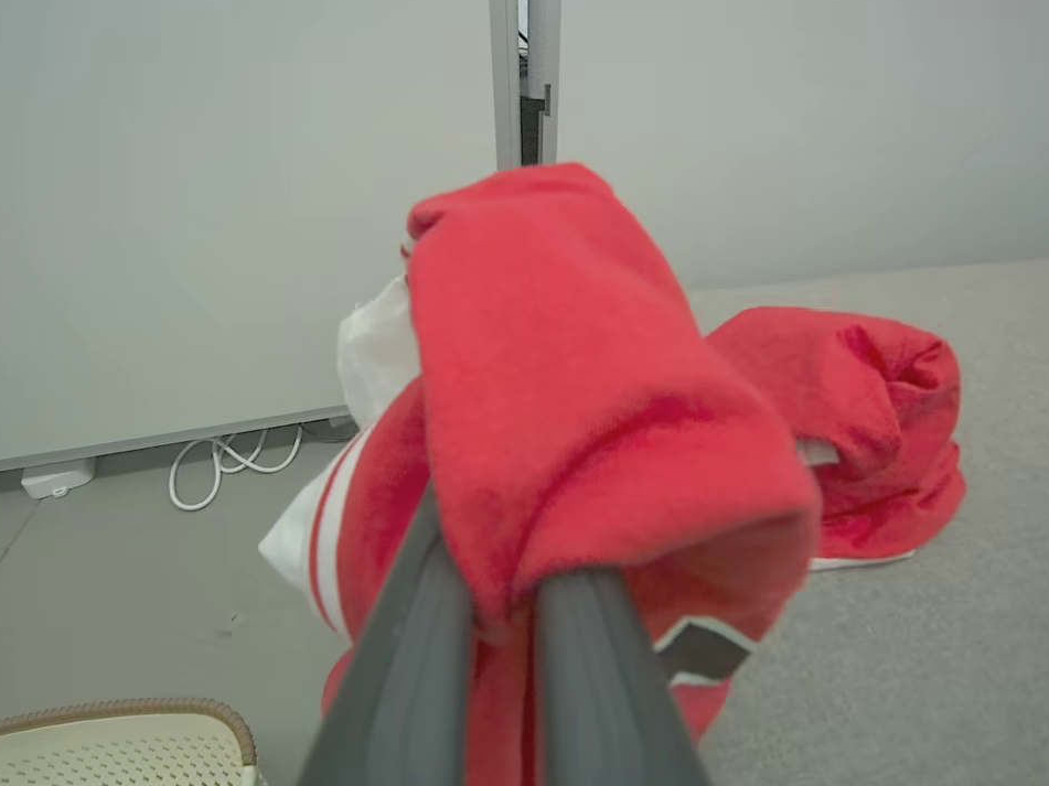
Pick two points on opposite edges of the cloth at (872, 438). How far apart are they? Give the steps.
Physical span ≈ 12.5 cm
Edges: (812, 310), (922, 543)
Apparent span = sqrt((922 - 812)^2 + (543 - 310)^2) = 258 px
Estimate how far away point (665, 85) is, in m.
0.64
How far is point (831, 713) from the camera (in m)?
0.21
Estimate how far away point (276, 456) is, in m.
0.86
